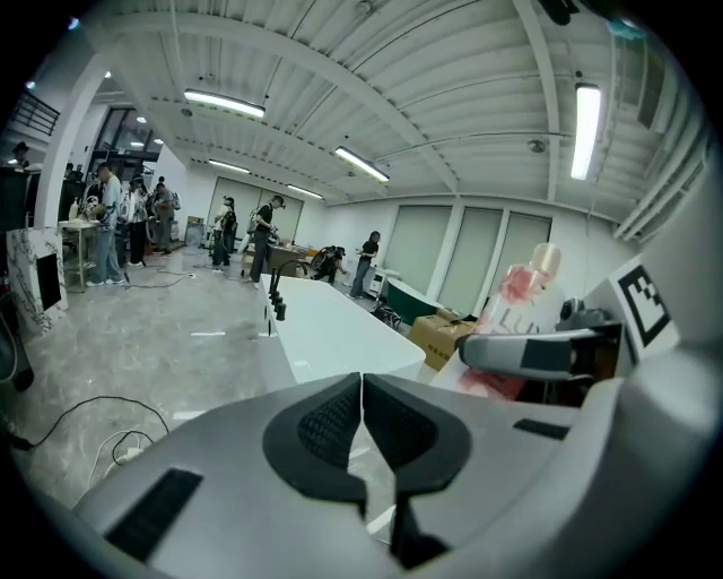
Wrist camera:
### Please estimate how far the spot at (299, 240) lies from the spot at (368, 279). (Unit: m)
~3.08 m

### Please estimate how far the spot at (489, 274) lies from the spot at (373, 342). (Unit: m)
~2.93 m

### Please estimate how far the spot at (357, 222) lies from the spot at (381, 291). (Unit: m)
~2.89 m

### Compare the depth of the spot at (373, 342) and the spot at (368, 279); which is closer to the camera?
the spot at (373, 342)

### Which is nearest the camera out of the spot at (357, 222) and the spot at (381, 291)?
the spot at (381, 291)

